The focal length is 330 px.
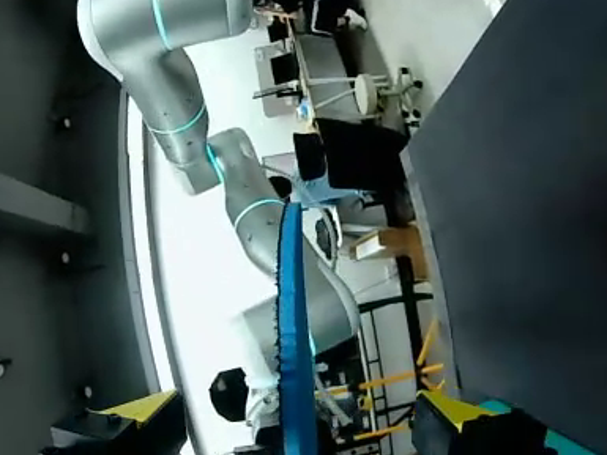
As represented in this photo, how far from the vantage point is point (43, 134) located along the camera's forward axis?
2450mm

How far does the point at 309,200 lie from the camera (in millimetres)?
2230

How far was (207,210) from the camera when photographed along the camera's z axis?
3.204 meters

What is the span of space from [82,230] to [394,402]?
3.503 m

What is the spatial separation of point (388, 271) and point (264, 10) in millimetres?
3317

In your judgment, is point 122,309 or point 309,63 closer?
point 122,309

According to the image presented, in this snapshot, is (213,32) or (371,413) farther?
(371,413)

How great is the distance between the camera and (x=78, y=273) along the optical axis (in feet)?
9.007

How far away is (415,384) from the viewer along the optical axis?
2971mm

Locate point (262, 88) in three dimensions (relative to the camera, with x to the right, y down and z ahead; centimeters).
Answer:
(-43.4, -151.7, 338.6)

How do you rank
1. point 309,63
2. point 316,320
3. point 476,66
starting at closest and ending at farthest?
1. point 316,320
2. point 476,66
3. point 309,63

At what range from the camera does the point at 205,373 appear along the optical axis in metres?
2.943

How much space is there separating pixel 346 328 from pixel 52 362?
3000 millimetres

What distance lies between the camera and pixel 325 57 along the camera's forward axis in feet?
11.689

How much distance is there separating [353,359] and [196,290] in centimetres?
162.1

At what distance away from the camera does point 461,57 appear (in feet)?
5.290

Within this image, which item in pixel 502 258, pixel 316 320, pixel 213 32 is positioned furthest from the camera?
pixel 502 258

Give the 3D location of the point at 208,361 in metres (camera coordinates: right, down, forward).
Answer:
(-0.928, 1.287, 2.963)

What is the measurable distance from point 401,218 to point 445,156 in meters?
2.077

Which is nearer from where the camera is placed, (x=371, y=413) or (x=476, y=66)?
(x=476, y=66)

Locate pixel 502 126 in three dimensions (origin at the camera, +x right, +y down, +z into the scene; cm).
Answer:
(33.1, -18.0, 47.3)

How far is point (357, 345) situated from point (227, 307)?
1.285 meters

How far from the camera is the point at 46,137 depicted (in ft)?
8.210
